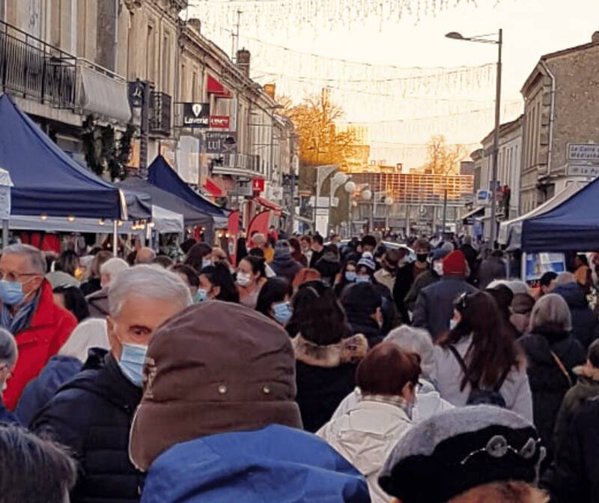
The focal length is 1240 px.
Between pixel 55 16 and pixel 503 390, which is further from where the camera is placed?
pixel 55 16

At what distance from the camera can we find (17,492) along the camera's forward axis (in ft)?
6.74

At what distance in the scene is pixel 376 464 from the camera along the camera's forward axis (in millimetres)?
4695

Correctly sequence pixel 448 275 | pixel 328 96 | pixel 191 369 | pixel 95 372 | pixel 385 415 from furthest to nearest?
pixel 328 96, pixel 448 275, pixel 385 415, pixel 95 372, pixel 191 369

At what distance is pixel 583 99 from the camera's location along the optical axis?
4794cm

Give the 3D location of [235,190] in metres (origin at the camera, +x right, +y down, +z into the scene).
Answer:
(-2.73, -2.59, 53.03)

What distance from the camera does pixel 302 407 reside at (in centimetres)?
647

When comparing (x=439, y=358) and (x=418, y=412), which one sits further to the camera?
(x=439, y=358)

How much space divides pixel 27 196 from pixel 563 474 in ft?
20.3

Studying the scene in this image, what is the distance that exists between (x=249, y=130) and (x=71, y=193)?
2149 inches

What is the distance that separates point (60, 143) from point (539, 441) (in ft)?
79.9

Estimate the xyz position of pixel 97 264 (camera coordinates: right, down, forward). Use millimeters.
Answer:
(-1795, 120, 11055)

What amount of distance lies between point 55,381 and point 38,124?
19002mm

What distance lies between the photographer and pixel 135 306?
4277 millimetres

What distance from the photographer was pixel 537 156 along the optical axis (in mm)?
51406

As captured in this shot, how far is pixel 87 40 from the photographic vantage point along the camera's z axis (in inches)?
1140

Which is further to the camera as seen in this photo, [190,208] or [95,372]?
[190,208]

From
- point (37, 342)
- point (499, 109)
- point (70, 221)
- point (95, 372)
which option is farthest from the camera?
point (499, 109)

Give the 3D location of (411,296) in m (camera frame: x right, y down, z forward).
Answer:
(1.28, 0.51, 14.20)

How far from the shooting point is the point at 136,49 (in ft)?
114

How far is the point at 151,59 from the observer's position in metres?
37.7

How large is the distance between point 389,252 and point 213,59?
34030 mm

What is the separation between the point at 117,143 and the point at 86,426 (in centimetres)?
2259
